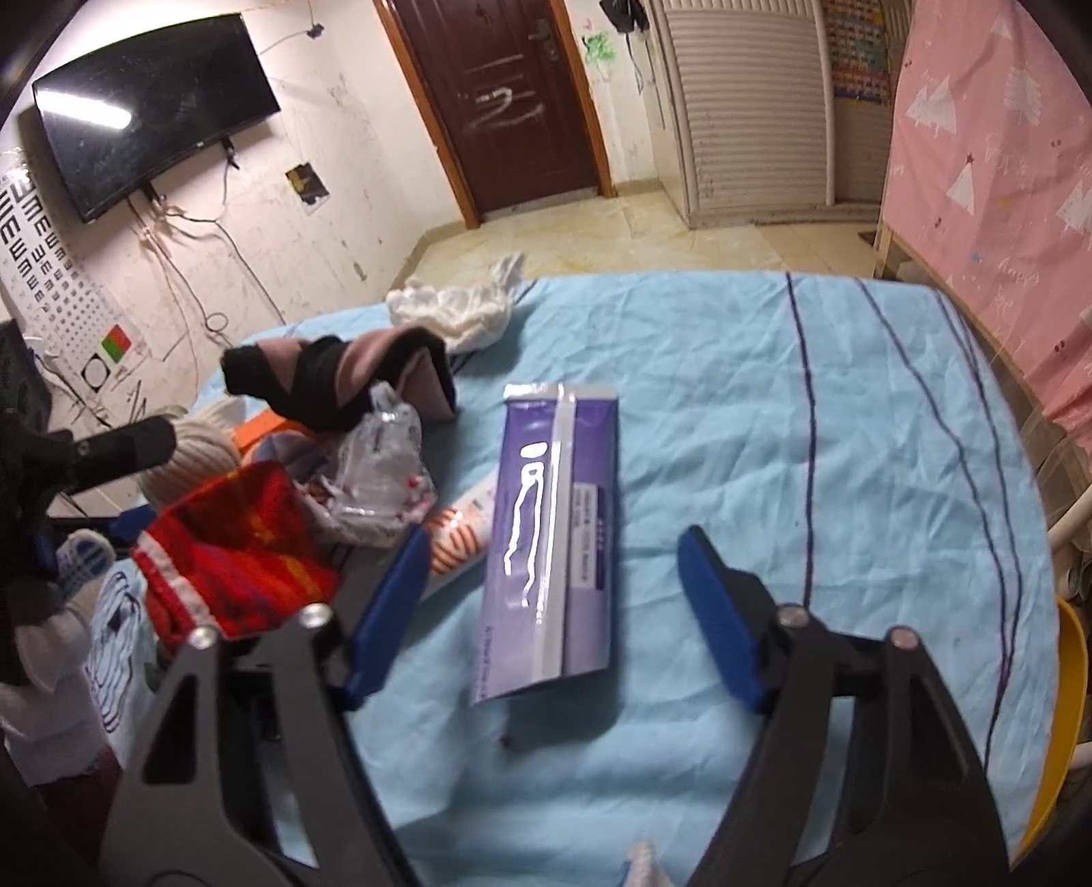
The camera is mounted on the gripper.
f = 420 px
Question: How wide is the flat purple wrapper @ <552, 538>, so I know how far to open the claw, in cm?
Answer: 3.7 cm.

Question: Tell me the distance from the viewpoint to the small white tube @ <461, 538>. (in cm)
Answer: 13.3 cm.

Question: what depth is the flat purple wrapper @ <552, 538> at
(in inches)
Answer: 4.6 in.

